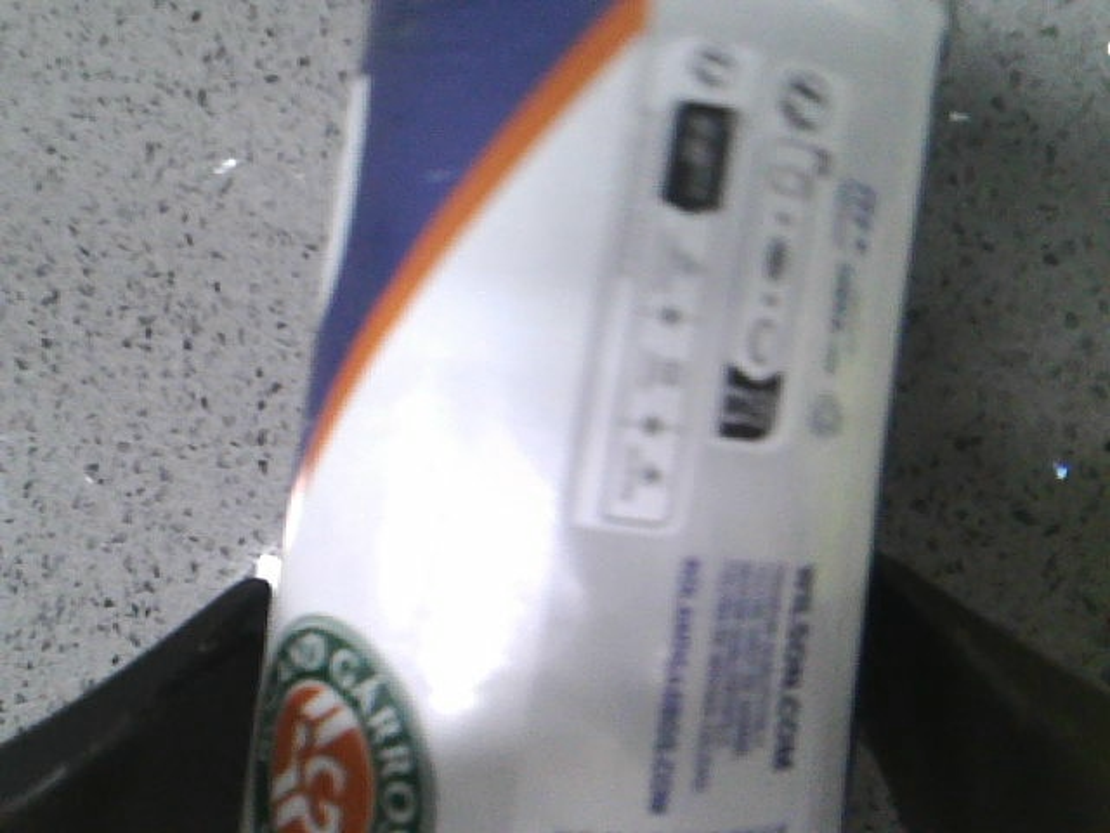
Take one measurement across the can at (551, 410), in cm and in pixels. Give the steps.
Actual size ≈ 5.7 cm
Opposite edges: (312, 380), (880, 453)
Size in the image = √((880 − 312)² + (453 − 380)²) = 573 px
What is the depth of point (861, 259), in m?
0.08
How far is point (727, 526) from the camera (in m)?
0.08
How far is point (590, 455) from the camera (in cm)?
7.4
